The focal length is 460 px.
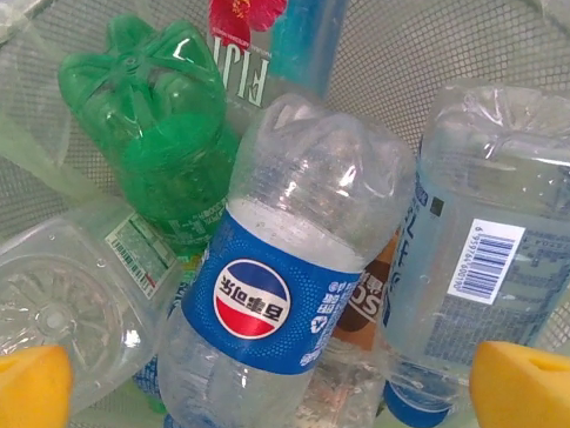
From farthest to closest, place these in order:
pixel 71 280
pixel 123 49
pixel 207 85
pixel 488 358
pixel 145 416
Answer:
pixel 145 416 → pixel 207 85 → pixel 123 49 → pixel 71 280 → pixel 488 358

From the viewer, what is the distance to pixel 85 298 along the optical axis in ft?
0.452

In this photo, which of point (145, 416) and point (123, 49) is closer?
point (123, 49)

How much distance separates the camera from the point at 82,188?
247mm

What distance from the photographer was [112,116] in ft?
0.520

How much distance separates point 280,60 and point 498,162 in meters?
0.104

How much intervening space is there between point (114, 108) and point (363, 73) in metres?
0.159

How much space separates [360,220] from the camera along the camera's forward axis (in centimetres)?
14.0

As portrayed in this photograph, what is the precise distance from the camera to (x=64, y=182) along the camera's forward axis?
22.8 cm

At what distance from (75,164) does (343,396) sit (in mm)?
176

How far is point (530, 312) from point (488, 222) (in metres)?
0.038

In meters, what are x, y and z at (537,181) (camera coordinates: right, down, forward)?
(0.072, -0.009, 0.134)

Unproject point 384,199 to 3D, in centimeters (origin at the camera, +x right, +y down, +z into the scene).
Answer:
(3.0, -0.5, 14.2)

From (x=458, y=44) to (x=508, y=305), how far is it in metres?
0.129

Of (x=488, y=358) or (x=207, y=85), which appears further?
(x=207, y=85)

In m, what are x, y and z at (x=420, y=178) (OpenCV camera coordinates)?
(0.042, -0.011, 0.147)

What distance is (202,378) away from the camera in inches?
5.65

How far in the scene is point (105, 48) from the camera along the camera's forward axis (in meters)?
0.221

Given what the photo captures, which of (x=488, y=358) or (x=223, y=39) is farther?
(x=223, y=39)

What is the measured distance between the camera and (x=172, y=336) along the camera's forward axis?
0.493ft

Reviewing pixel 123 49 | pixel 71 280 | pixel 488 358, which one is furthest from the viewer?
pixel 123 49

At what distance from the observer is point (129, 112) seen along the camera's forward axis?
0.161 m

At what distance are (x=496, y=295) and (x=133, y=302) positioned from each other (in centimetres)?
11.6
